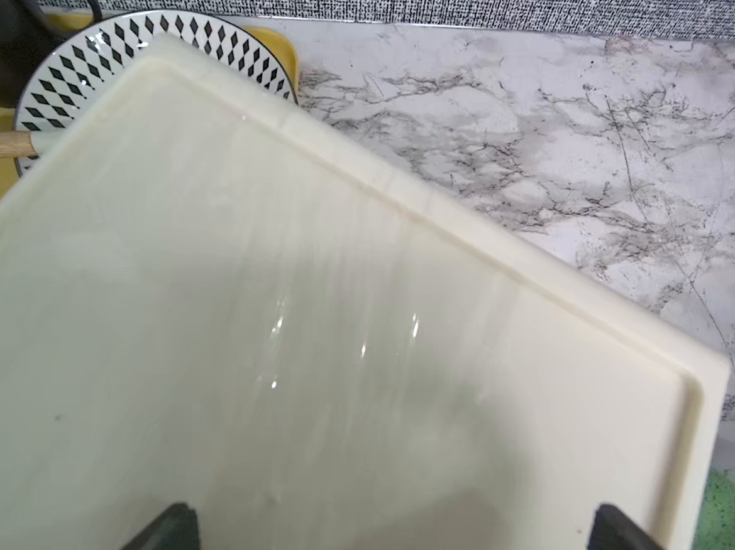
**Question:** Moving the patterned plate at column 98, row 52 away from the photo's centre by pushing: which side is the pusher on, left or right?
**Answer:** right

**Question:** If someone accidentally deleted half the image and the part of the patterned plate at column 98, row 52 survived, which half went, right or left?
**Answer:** right

